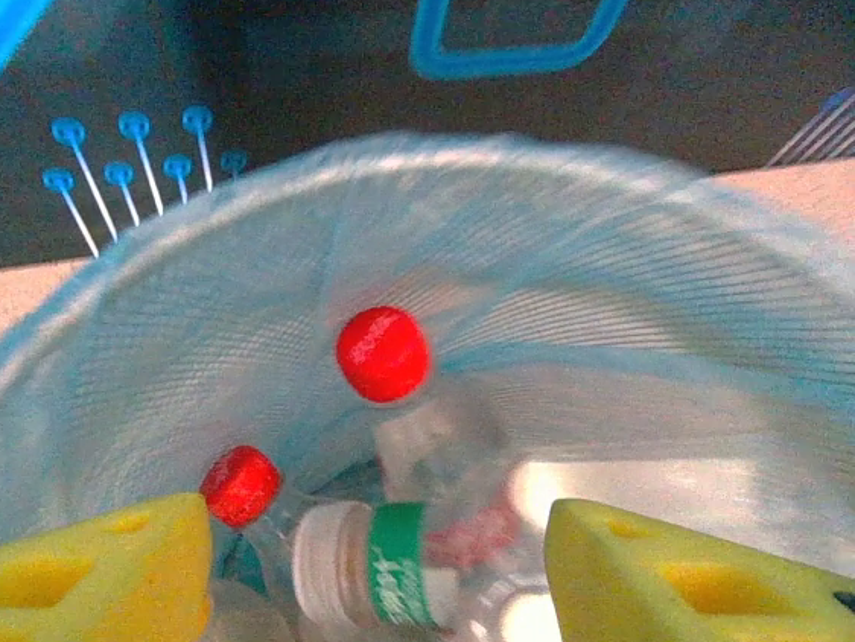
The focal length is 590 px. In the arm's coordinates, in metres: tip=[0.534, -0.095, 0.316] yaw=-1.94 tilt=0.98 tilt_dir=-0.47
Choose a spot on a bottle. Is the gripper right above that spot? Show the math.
Bottle: at (373, 356)
Spot straight below the gripper: (327, 584)
Gap right in the picture: about 0.009 m
Gap up in the picture: about 0.065 m
Picture right, in the arm's axes = (cos(yaw), sin(yaw)) = (cos(-1.94), sin(-1.94)) = (-0.361, -0.933)
Picture up, in the arm's axes = (-sin(yaw), cos(yaw)) = (0.933, -0.361)
Move = gap right * picture right + gap up * picture up = 0.009 * (-0.361, -0.933) + 0.065 * (0.933, -0.361) = (0.057, -0.032) m
Goal = tip + move = (0.534, -0.095) + (0.057, -0.032) = (0.591, -0.127) m
Distance to move = sqrt(0.057^2 + (-0.032)^2) = 0.065 m
Lined up (within 0.02 m)? 0.065 >= 0.02, so no
